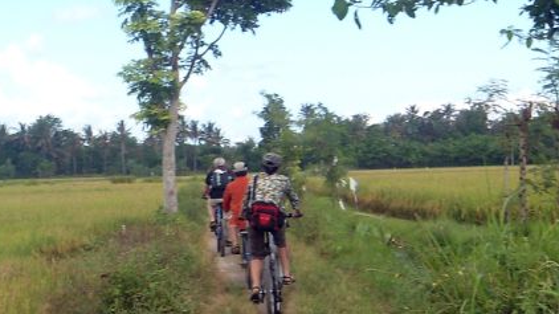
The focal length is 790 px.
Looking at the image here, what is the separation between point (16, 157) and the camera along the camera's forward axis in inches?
2967

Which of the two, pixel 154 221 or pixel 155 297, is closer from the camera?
pixel 155 297

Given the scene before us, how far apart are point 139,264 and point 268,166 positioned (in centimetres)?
169

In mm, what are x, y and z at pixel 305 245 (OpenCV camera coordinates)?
(446, 1613, 14438)

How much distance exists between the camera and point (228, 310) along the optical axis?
317 inches

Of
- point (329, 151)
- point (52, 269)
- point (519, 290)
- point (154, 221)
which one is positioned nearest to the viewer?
point (519, 290)

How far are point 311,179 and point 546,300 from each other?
23.6 metres

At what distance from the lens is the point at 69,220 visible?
56.3 feet

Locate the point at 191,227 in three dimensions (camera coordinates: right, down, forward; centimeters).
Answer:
(-196, 156, 1739)

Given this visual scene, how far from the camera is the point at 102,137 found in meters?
78.6

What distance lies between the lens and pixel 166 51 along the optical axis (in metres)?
16.7

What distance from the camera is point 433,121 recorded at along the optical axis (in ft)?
140

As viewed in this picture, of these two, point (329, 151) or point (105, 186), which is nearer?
point (329, 151)

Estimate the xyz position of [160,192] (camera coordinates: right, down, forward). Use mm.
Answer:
(-5027, 1510, 33132)

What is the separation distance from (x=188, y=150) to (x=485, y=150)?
45668 millimetres

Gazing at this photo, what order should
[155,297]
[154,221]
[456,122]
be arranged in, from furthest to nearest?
1. [456,122]
2. [154,221]
3. [155,297]

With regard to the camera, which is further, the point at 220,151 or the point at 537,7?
the point at 220,151

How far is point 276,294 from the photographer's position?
798cm

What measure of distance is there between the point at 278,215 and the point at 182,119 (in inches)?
406

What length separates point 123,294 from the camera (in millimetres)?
7393

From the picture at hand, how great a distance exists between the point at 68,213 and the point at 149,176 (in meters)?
44.9

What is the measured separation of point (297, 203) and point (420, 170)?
31.1 m

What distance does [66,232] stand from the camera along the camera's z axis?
14199mm
